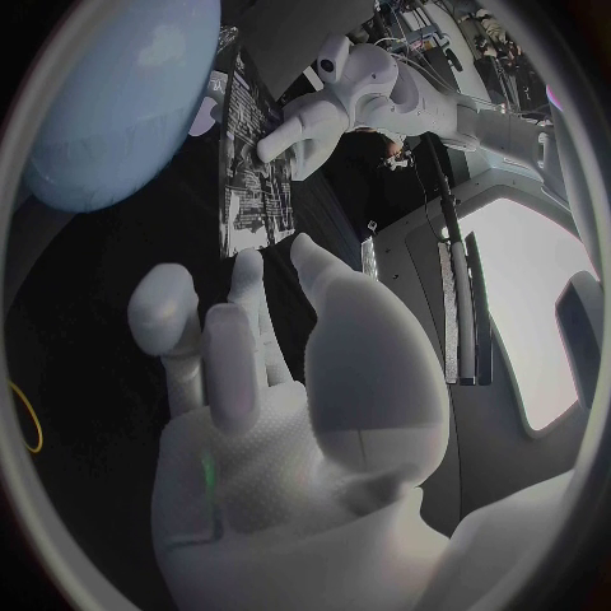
between pixel (153, 252) and pixel (219, 289) which is further from camera pixel (219, 289)
between pixel (350, 172) and pixel (175, 239) which is further from camera pixel (350, 172)
between pixel (367, 236) and pixel (294, 304) which is further from camera pixel (367, 236)
Please estimate how far pixel (386, 253) lies from pixel (350, 172). No need to be exact. Write numbers in words. one hundred twenty-nine centimetres
What's the range from the camera to pixel (386, 253)? No need to be exact. Write numbers in words. two hundred thirty-seven centimetres
Between pixel (219, 289) and pixel (175, 239), how far is it? No need to be exact. Write numbers in words. twenty-six centimetres
